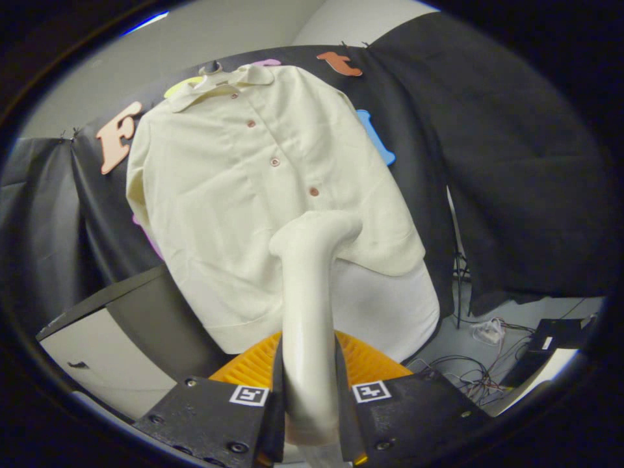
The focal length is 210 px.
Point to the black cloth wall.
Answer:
(500, 169)

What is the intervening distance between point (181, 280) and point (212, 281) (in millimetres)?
54

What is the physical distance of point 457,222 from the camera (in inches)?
34.67

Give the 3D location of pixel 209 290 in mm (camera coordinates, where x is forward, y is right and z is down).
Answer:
(279, -152, 94)

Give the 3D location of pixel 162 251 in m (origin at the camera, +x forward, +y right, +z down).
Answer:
(0.278, -0.238, 0.030)

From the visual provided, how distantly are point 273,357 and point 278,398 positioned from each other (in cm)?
3.7

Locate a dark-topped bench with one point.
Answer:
(105, 298)

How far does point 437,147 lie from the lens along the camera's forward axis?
743 millimetres

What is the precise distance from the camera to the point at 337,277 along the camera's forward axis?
1.048 ft

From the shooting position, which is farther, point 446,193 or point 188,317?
point 446,193

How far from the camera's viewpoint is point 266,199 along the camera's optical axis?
31.5 cm

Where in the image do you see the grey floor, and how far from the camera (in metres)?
(455,344), 0.975 metres

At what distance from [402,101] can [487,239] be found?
835 mm

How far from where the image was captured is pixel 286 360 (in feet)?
0.32

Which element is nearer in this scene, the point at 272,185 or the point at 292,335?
the point at 292,335

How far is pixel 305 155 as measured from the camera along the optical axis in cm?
33.2

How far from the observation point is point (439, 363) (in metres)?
0.93

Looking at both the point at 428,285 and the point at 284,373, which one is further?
the point at 428,285

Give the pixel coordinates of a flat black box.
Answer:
(560,331)

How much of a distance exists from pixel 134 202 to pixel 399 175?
2.692ft

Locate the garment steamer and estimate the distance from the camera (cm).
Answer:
[309,306], 11.9 cm

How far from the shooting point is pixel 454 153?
70.1 centimetres

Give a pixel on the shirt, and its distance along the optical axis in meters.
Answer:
(254, 188), 0.313 meters
